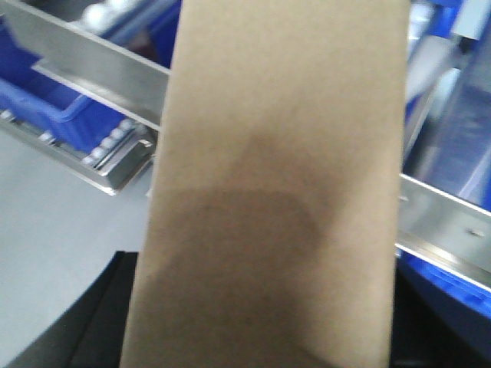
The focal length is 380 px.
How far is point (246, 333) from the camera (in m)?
0.075
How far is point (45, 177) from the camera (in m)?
1.307
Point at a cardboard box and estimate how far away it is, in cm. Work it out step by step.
Location: (284, 152)
Opposite edges: (155, 177), (398, 191)
Apparent size = √((398 - 155)² + (191 - 177)²) = 243 px
Actual size ≈ 5.3 cm
Depth = focal length × actual size / apparent size = 380 × 5.3 / 243 = 8.3 cm
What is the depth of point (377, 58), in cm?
8.4
